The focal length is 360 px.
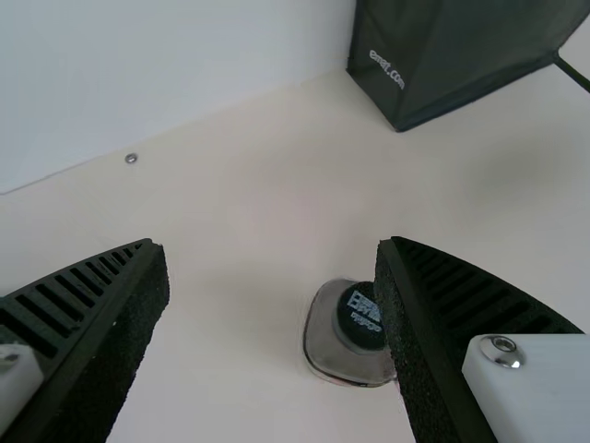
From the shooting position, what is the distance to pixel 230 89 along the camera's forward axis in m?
0.448

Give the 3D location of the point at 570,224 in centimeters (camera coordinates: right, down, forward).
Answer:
(31.2, 1.0, 40.4)

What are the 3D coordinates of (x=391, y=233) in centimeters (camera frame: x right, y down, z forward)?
(10.7, 1.9, 39.8)

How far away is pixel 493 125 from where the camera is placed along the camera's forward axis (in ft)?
1.522

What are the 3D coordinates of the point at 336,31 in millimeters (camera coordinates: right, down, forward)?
(53, -231, 450)

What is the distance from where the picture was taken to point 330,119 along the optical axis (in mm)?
467

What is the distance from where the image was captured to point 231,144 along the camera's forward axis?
0.448 meters

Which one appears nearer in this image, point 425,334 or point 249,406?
point 425,334

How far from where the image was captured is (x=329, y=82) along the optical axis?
1.624ft

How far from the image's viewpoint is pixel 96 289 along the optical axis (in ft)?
0.306

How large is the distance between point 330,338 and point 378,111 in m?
0.347

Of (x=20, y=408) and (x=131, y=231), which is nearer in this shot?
(x=20, y=408)

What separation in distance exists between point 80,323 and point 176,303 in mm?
299

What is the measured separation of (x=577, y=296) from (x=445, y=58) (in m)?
0.285

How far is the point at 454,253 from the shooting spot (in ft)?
1.275

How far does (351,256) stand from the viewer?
387 millimetres

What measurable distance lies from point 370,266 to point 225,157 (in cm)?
21.5

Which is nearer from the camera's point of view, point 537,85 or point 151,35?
point 151,35

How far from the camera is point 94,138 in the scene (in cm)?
41.2

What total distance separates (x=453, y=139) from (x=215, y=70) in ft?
0.997

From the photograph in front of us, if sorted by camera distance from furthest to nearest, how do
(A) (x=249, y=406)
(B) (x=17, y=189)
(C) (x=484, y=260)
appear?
(B) (x=17, y=189)
(C) (x=484, y=260)
(A) (x=249, y=406)

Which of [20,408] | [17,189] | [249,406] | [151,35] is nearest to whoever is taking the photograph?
[20,408]

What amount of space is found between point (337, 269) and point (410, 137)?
0.662 ft
